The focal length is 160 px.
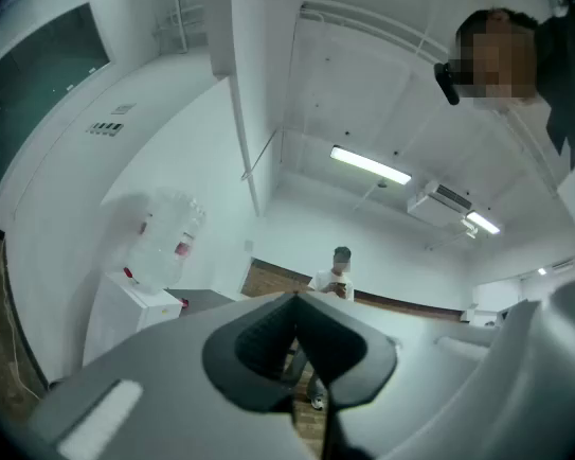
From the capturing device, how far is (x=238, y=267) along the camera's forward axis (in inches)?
98.99

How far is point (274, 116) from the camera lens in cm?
163.3

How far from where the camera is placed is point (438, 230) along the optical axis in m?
2.715

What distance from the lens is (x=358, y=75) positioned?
1.276 m

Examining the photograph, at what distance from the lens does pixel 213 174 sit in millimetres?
1108

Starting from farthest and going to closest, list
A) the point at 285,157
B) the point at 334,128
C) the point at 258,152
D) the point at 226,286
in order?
the point at 285,157 > the point at 226,286 > the point at 334,128 > the point at 258,152

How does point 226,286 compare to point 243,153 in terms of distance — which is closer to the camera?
point 243,153

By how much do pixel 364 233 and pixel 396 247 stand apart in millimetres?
760

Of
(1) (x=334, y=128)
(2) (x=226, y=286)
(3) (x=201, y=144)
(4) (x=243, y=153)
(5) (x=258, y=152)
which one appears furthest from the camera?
(2) (x=226, y=286)

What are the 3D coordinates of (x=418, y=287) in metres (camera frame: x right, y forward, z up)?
(2.598, 2.595, -1.211)

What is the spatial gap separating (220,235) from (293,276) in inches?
61.34

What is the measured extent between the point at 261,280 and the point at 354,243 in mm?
1804

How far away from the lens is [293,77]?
145.4cm

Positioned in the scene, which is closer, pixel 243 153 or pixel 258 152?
pixel 243 153

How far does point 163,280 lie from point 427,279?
160.78 inches

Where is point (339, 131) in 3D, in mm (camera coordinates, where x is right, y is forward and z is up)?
(762, 2031, 1434)

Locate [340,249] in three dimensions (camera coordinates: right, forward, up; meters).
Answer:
(0.535, 1.579, -0.204)

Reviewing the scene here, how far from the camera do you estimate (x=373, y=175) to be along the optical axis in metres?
2.396

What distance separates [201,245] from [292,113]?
205.1 cm

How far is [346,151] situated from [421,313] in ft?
11.373

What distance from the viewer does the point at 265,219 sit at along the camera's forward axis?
9.504 ft

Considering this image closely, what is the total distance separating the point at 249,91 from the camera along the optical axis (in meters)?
0.956
